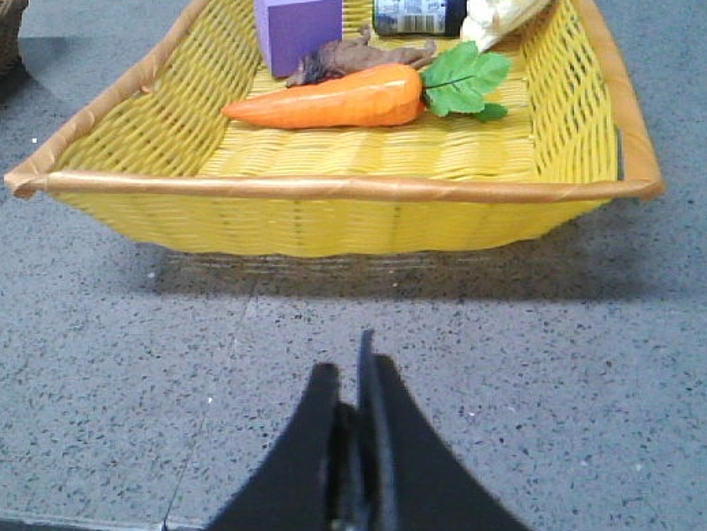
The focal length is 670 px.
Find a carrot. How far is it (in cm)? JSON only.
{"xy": [380, 95], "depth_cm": 44.1}
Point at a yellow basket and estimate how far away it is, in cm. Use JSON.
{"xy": [459, 182], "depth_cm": 28.5}
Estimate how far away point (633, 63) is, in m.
0.525
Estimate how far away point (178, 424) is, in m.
0.292
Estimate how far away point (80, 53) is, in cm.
64.9
